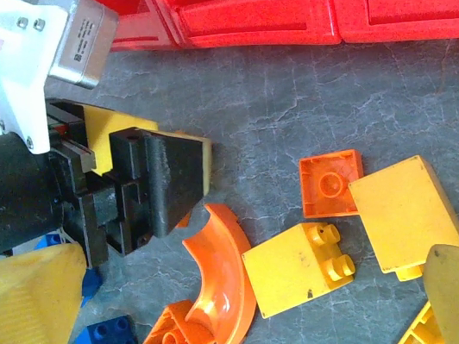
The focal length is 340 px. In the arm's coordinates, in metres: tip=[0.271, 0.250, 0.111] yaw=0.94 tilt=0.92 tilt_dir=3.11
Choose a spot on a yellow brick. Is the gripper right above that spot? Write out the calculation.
Yellow brick: at (299, 265)
Where the gripper would land: (370, 244)
Offset right in the image ≈ -0.023 m
Offset up in the image ≈ -0.008 m
Image right, in the arm's axes = (cos(yaw), sin(yaw)) = (cos(0.94), sin(0.94)) = (0.590, 0.808)
Image up, in the arm's axes = (-sin(yaw), cos(yaw)) = (-0.808, 0.590)
Move = offset right · image right + offset up · image up = -0.023 · (0.590, 0.808) + (-0.008) · (-0.808, 0.590) = (-0.007, -0.023) m
New position = tip + move = (0.271, 0.250) + (-0.007, -0.023) = (0.264, 0.227) m
Distance to move = √((-0.007)² + (-0.023)²) = 0.024 m
Lined up (within 0.02 m)? 0.024 ≥ 0.02, so no
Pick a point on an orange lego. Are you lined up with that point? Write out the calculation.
Orange lego: at (326, 175)
Where the gripper would land: (370, 244)
Offset right in the image ≈ -0.015 m
Offset up in the image ≈ 0.035 m
Image right, in the arm's axes = (cos(yaw), sin(yaw)) = (cos(0.94), sin(0.94)) = (0.590, 0.808)
Image up, in the arm's axes = (-sin(yaw), cos(yaw)) = (-0.808, 0.590)
Move = offset right · image right + offset up · image up = -0.015 · (0.590, 0.808) + 0.035 · (-0.808, 0.590) = (-0.037, 0.009) m
New position = tip + move = (0.271, 0.250) + (-0.037, 0.009) = (0.234, 0.259) m
Distance to move = √((-0.037)² + 0.009²) = 0.038 m
Lined up (within 0.02 m)? 0.038 ≥ 0.02, so no
